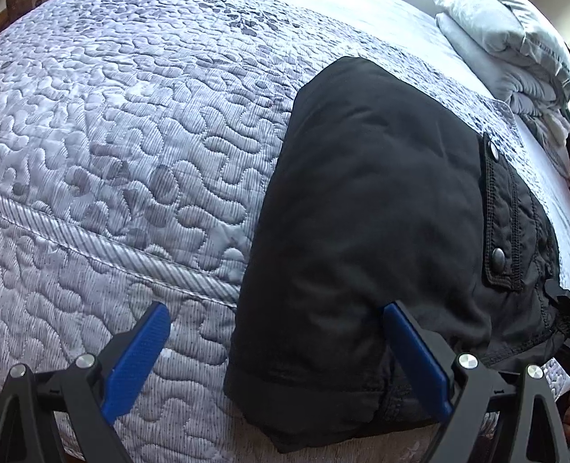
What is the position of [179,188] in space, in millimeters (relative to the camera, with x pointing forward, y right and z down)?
(182, -75, -30)

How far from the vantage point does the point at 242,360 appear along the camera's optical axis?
122 mm

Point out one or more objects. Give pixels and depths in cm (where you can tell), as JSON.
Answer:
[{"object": "folded grey duvet", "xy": [508, 40]}, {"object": "bed", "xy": [96, 139], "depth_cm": 17.3}]

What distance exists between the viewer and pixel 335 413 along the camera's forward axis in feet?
0.34

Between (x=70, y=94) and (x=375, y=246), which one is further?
(x=70, y=94)

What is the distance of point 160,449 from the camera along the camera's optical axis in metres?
0.11

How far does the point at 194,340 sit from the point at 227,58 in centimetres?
28.8

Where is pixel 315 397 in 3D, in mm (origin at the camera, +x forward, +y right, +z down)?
(107, 14, 75)

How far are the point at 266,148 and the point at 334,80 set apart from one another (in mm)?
81

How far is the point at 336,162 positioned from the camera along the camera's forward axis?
5.44 inches

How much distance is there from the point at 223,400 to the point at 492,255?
198mm

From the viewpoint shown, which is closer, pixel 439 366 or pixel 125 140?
pixel 439 366

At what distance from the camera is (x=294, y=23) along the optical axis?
39.4 centimetres

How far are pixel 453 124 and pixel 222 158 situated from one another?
7.09 inches

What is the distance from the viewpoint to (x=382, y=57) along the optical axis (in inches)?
17.91

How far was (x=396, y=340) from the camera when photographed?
0.10m

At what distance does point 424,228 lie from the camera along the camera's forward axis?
13.0 centimetres
